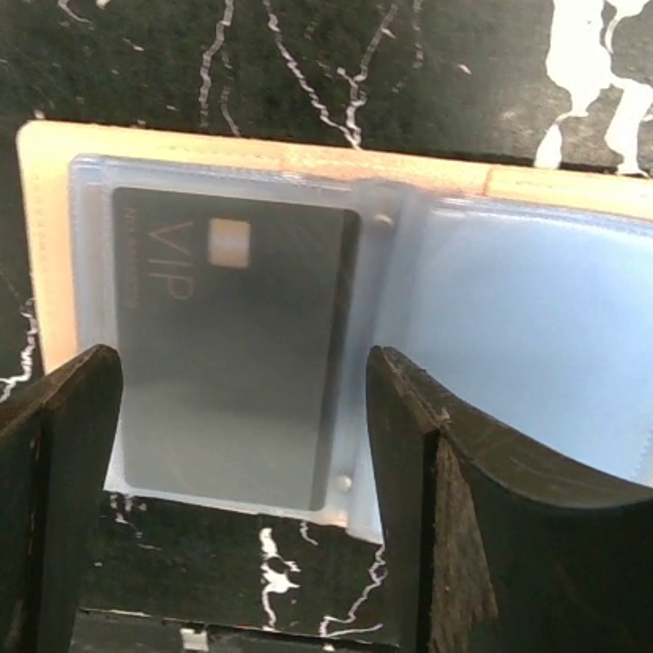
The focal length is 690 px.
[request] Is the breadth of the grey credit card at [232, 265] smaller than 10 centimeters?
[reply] Yes.
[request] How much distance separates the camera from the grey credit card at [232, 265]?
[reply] 15.5 centimeters, roughly.
